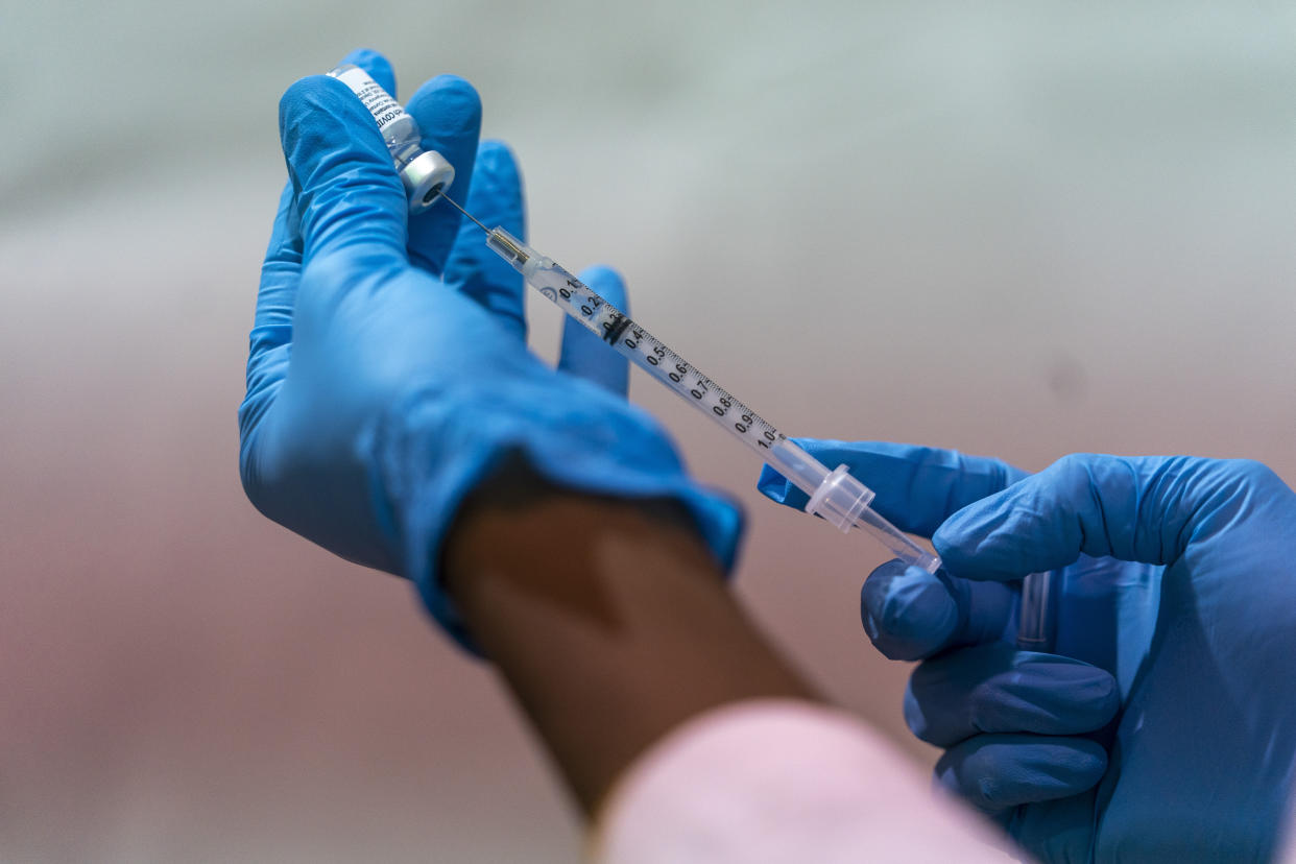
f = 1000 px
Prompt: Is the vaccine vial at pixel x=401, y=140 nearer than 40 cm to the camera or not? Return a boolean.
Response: true

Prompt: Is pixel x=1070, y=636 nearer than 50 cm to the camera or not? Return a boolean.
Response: true

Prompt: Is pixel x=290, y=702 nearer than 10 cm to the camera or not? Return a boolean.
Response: false

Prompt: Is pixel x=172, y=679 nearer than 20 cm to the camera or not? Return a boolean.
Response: false

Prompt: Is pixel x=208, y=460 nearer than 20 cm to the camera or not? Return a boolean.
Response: false

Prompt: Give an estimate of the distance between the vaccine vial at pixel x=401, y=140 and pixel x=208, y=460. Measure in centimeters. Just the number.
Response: 12.7

